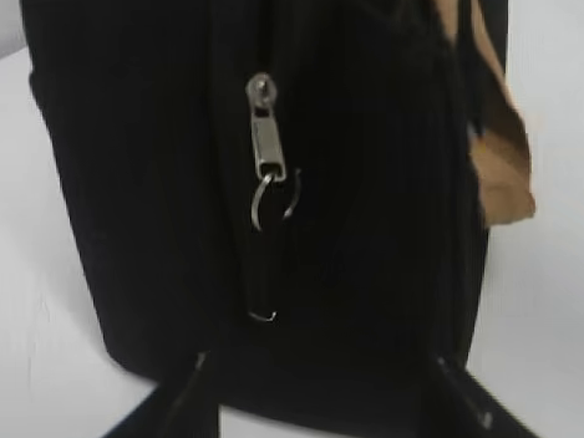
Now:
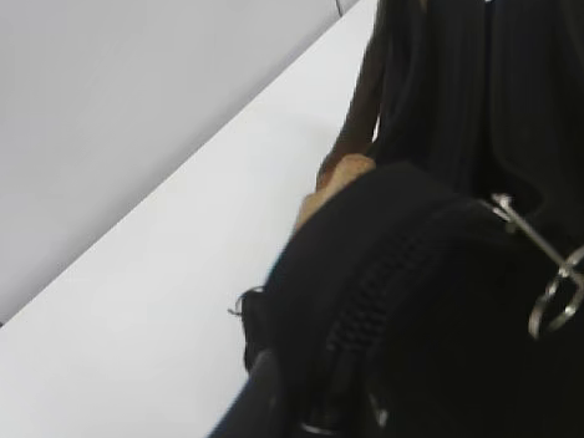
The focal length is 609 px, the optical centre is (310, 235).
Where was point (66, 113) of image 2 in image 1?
out of view
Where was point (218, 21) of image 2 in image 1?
out of view
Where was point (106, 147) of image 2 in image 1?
out of view
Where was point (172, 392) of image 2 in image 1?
out of view
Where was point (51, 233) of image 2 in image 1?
out of view
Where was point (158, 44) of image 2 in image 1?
out of view
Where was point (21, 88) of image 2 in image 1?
out of view
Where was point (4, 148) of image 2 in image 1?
out of view
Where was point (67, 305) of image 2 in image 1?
out of view
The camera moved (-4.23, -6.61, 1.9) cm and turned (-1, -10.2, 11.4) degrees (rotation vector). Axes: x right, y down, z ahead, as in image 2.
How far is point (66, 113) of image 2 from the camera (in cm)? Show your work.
Same point in image 1: out of view, so can't triangulate
Depth: about 42.8 cm
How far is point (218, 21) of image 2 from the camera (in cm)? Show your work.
Same point in image 1: out of view, so can't triangulate
Depth: about 48.9 cm
